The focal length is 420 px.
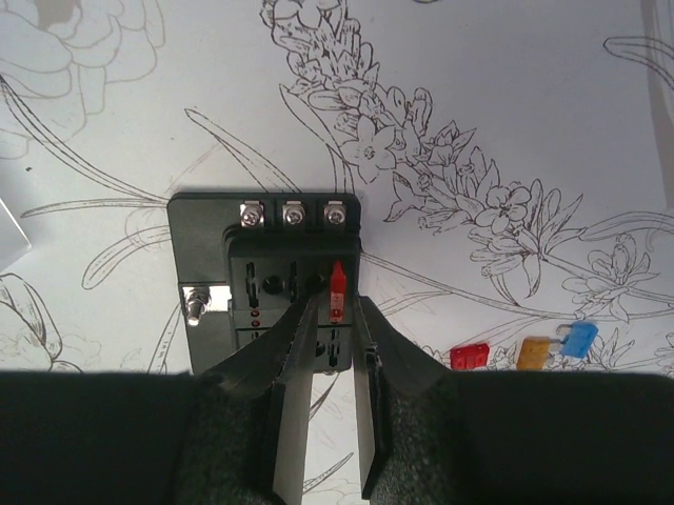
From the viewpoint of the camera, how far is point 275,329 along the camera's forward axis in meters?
0.105

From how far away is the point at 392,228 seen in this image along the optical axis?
0.546ft

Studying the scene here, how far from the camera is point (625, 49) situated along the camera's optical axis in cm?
14.5

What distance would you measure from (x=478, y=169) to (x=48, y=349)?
19.2 cm

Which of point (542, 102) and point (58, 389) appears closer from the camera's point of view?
point (58, 389)

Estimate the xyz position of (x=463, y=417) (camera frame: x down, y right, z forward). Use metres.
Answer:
(0.014, 0.010, 0.035)

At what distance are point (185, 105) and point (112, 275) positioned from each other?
74 millimetres

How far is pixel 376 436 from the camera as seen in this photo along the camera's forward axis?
0.072m

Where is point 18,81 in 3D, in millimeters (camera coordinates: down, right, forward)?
(-54, -101, 128)

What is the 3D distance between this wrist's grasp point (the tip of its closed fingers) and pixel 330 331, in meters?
0.017

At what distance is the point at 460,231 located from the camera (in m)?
0.171

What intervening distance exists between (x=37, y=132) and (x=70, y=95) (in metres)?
0.017

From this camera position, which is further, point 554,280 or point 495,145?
point 554,280

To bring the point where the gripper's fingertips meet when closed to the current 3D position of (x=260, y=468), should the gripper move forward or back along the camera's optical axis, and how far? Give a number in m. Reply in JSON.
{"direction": "back", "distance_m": 0.086}

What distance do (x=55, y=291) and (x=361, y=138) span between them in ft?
0.439

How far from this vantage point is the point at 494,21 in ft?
0.445

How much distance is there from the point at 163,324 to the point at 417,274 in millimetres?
110

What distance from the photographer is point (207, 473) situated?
4.3 cm

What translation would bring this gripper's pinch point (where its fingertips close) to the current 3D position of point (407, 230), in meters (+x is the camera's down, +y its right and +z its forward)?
(-0.028, 0.033, 0.019)

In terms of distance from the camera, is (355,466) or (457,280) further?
(355,466)

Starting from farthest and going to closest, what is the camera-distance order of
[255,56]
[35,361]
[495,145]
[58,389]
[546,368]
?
[546,368] → [35,361] → [495,145] → [255,56] → [58,389]

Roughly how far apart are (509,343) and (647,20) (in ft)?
0.461

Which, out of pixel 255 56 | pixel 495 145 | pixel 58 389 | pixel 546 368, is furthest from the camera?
pixel 546 368

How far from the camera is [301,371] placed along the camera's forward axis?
0.098m

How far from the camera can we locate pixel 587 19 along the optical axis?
0.139 m

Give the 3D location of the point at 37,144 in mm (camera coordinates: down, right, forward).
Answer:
(-37, -101, 137)

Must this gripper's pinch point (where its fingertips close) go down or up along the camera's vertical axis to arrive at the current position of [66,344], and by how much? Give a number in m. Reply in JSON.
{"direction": "down", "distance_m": 0.020}
